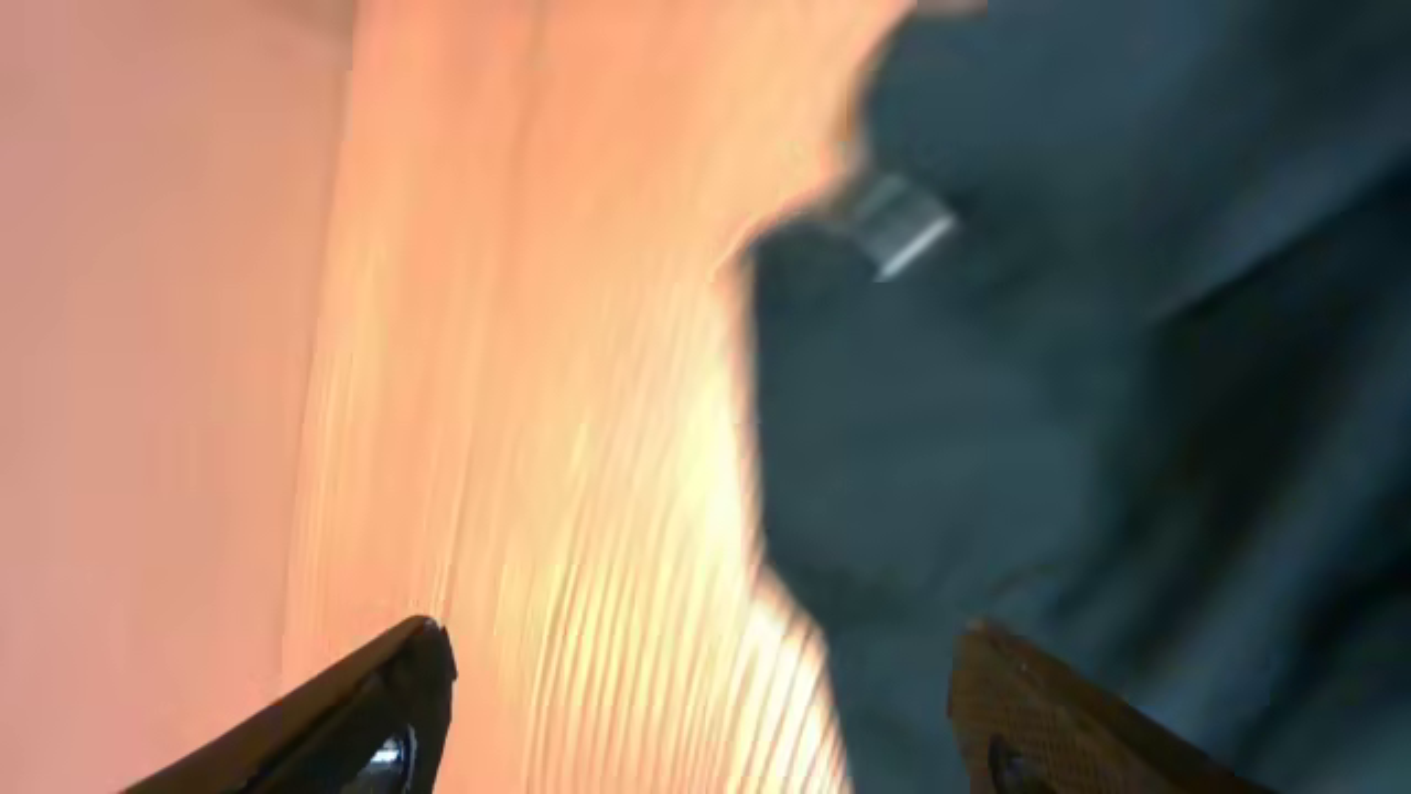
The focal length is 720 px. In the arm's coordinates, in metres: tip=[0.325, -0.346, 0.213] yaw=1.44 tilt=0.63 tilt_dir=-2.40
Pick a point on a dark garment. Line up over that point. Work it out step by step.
Dark garment: at (1105, 331)
Where the gripper would land: (966, 464)
Gap right in the picture ≈ 0.047 m
Gap up in the picture ≈ 0.053 m
Picture right, in the arm's axes = (cos(yaw), sin(yaw)) = (cos(1.44), sin(1.44)) = (0.130, 0.991)
Picture up, in the arm's axes = (-sin(yaw), cos(yaw)) = (-0.991, 0.130)
Move = gap right × picture right + gap up × picture up = 0.047 × (0.130, 0.991) + 0.053 × (-0.991, 0.130) = (-0.046, 0.053) m
Goal = tip + move = (0.325, -0.346) + (-0.046, 0.053) = (0.279, -0.293) m
Distance to move = √((-0.046)² + 0.053²) = 0.070 m
Already lined up (within 0.02 m)? 0.070 ≥ 0.02, so no
